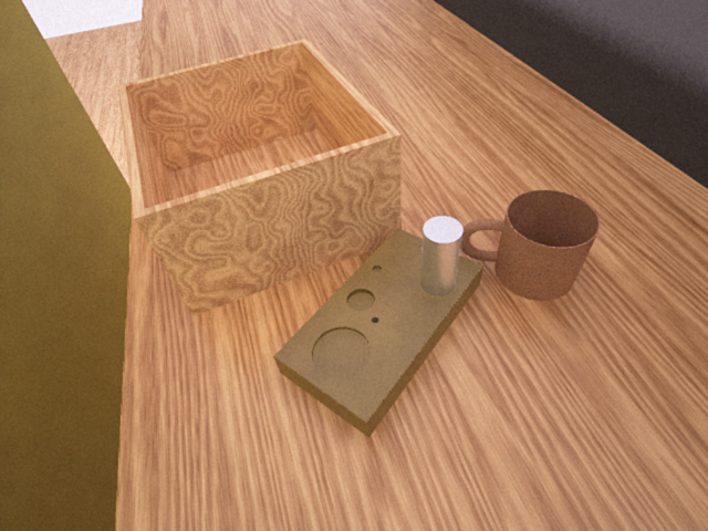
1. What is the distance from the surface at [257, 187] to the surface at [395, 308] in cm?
15.1 cm.
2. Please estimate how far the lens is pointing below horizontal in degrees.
48°.
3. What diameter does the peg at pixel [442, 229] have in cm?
3.0 cm.
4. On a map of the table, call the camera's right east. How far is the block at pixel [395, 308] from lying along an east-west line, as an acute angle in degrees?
52°.
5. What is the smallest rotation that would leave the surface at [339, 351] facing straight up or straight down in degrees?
0°.
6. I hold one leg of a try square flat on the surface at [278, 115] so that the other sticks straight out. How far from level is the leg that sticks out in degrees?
0°.
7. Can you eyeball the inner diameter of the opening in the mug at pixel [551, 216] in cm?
7.2 cm.
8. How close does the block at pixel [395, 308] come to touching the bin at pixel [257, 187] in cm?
0.8 cm.
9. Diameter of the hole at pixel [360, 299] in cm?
2.5 cm.
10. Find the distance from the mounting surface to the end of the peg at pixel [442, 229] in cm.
6.4 cm.
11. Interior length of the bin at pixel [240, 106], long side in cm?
23.4 cm.
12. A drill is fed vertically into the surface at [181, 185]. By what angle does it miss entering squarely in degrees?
0°.
